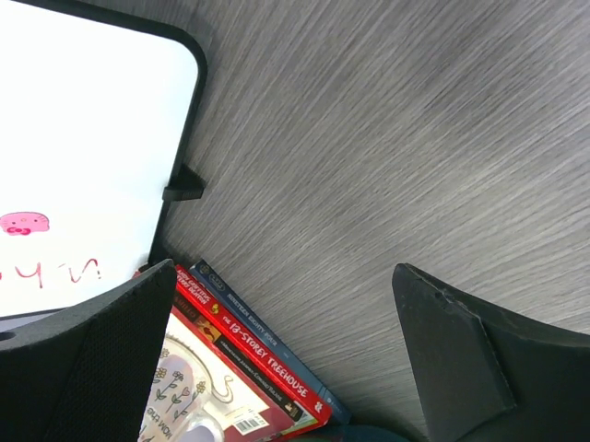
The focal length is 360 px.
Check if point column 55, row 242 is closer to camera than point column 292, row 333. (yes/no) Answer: yes
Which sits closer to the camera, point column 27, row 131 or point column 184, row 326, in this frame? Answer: point column 27, row 131
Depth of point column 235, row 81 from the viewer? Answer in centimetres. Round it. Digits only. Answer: 23
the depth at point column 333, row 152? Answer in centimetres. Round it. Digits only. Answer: 22
